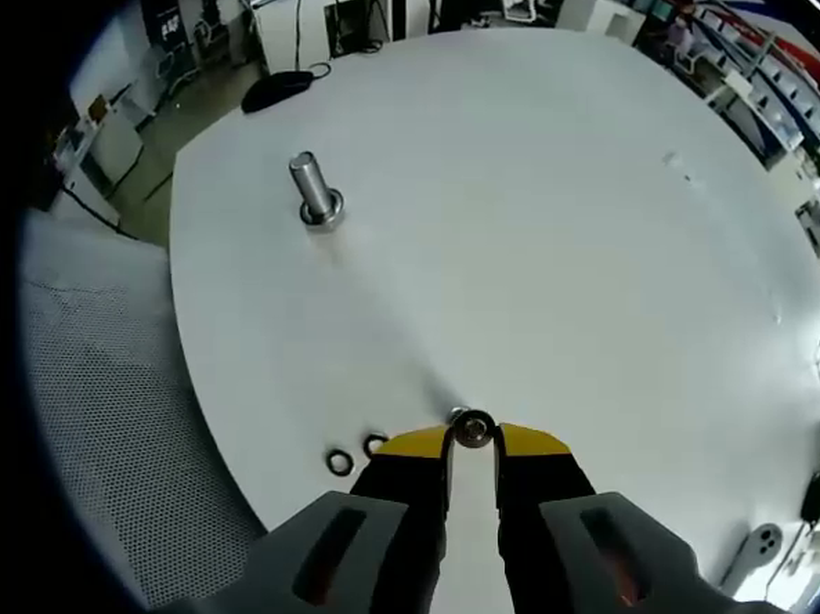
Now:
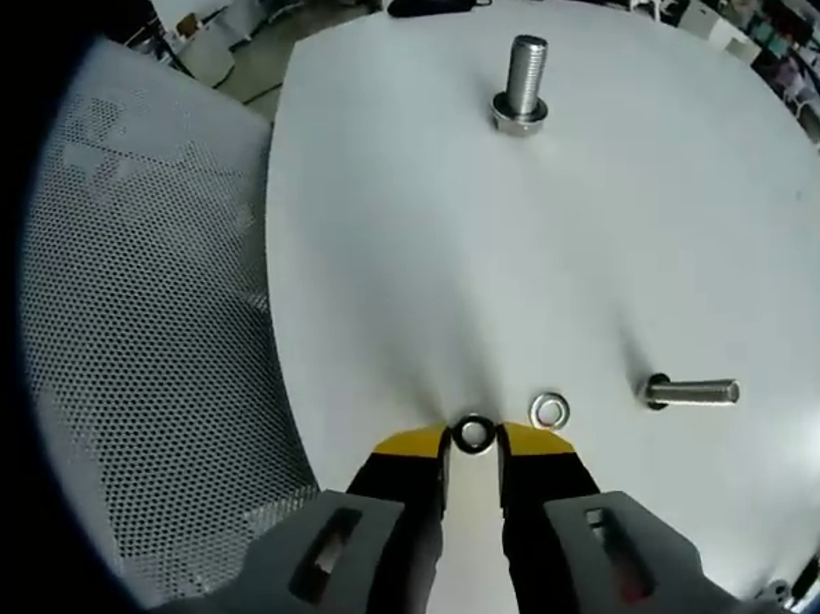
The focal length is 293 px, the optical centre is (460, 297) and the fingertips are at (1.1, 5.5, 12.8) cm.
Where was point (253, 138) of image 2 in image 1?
[156, 266]
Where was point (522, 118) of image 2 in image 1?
[323, 217]
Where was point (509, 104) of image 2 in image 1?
[311, 209]
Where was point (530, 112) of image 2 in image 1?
[328, 209]
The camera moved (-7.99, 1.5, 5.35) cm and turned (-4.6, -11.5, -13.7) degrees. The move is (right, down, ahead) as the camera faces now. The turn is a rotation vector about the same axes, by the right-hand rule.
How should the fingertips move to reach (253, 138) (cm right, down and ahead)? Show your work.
Match in image 1: (156, 266)
Lens distortion: significant, but it mostly cancels in the depth
With the camera's turn undone = (156, 266) rotated by (4.6, 11.5, 13.7) degrees = (269, 194)
Shift in y = 194 − 138 = 56 px
Pixels from centre = 194 − 297 = -103 px
Depth = (focal length × move down − pixels from centre × move ahead) / shift = (293 × 1.5 − (-103) × 5.35) / 56 = (439.5 − (-551.05)) / 56 = 990.55 / 56 = 17.7 cm
Right of the camera ≈ -17.8 cm
Down from the camera ≈ -13.7 cm
From the fingertips = (right, down, depth) − fingertips = (-17.8, -13.7, 17.7) − (1.1, 5.5, 12.8) = (-18.9, -19.2, 4.9) cm
Between the fingers? no
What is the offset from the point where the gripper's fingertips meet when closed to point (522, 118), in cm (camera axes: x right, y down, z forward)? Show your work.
Match in image 1: (323, 217)
Lens distortion: too large to triangulate
Depth ≈ 15.1 cm
Right of the camera ≈ 3.7 cm
Down from the camera ≈ -10.9 cm
From the fingertips = (right, down, depth) − fingertips = (3.7, -10.9, 15.1) − (1.1, 5.5, 12.8) = (2.6, -16.4, 2.3) cm
Between the fingers? no
